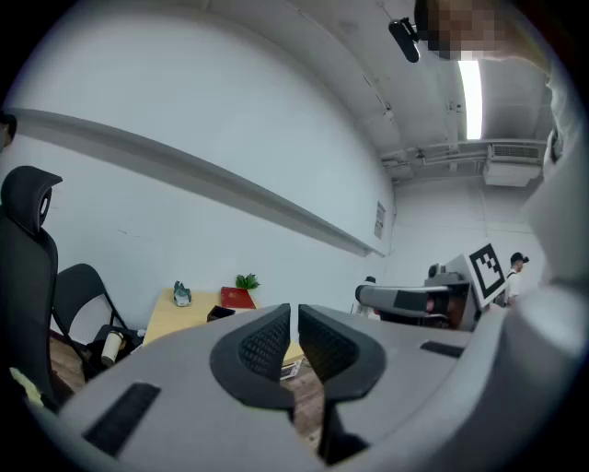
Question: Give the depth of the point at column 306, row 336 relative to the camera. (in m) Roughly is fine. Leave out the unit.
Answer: 0.09

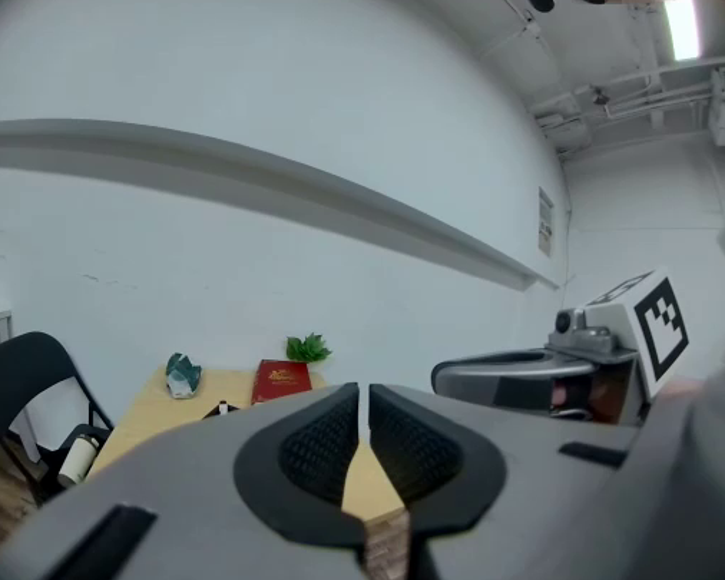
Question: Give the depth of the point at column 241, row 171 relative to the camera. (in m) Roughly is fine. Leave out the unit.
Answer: 0.66

